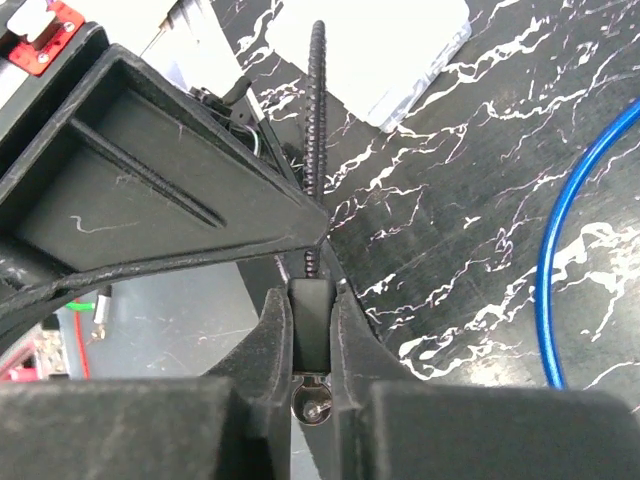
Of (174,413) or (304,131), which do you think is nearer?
(174,413)

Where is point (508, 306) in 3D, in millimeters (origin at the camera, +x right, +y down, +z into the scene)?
(159, 56, 364)

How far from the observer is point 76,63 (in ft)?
0.347

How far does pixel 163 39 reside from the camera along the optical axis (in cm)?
69.8

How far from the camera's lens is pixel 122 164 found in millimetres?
121

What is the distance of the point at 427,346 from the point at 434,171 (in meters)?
0.165

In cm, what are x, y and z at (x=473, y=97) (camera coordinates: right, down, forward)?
(14.5, -13.5, 40.9)

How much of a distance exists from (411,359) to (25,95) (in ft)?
1.198

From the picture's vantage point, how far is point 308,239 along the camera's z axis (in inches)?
5.45

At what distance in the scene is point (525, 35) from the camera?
39.4 cm

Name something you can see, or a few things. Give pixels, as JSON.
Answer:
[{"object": "black ribbed cable", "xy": [316, 110]}]

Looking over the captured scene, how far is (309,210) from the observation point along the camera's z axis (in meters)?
0.139

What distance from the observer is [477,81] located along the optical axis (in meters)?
0.410

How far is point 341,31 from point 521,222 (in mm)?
270

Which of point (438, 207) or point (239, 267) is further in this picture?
point (239, 267)

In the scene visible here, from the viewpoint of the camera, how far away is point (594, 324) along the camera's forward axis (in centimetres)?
32.9

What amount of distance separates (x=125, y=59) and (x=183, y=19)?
660 mm

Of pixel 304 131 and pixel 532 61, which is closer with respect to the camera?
pixel 532 61
